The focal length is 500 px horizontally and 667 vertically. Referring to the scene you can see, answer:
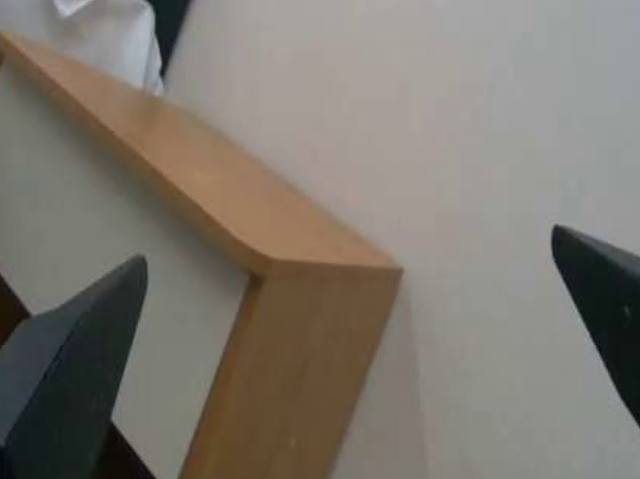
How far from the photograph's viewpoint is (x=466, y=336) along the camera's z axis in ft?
2.02

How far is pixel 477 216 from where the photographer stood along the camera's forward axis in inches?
24.24

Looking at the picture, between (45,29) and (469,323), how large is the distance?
24.11 inches

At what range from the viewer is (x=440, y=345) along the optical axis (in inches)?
24.74

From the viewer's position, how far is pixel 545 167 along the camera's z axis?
58.5 centimetres

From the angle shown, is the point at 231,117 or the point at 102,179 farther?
the point at 231,117

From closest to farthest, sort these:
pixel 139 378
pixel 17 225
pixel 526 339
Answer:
pixel 139 378 < pixel 17 225 < pixel 526 339

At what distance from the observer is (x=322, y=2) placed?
72.8 cm

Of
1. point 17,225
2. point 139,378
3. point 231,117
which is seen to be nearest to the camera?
point 139,378

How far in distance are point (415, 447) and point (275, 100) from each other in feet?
1.37

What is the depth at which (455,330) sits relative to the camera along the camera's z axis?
0.62m

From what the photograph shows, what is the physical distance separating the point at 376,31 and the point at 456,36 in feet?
0.36

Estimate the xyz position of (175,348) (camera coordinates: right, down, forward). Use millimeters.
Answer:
(-114, 64, 395)

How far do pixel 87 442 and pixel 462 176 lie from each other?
581 mm

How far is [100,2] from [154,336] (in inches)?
17.92

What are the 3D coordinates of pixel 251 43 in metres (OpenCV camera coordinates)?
(-0.108, -0.232, 0.779)

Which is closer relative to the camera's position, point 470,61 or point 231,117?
point 470,61

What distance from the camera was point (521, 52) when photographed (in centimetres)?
60.2

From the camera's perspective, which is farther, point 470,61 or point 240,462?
point 470,61

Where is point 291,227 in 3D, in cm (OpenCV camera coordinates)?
(-2.8, -0.9, 48.8)

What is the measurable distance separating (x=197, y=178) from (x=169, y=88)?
1.521ft

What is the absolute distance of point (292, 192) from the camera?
67.1cm

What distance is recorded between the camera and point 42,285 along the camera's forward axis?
46.7 cm
